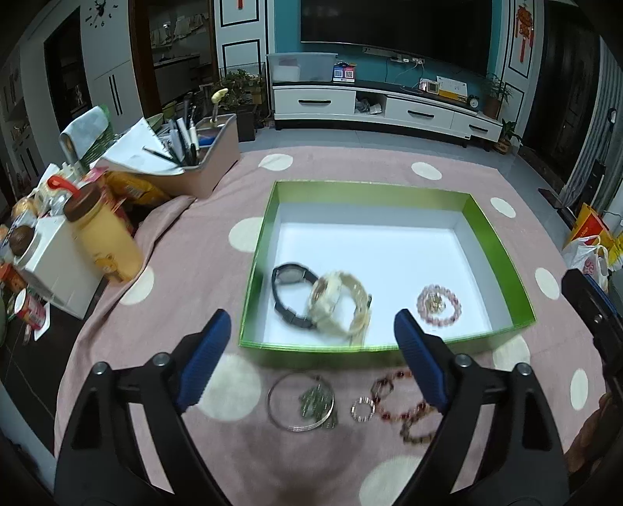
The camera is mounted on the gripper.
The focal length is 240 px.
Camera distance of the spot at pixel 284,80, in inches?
55.3in
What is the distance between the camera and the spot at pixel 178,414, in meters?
0.047m
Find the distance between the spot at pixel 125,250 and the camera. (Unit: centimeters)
25.0cm
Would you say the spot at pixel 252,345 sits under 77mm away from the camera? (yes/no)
no
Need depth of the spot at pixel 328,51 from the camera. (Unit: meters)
1.440m
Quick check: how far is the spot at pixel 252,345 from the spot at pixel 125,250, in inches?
9.4in
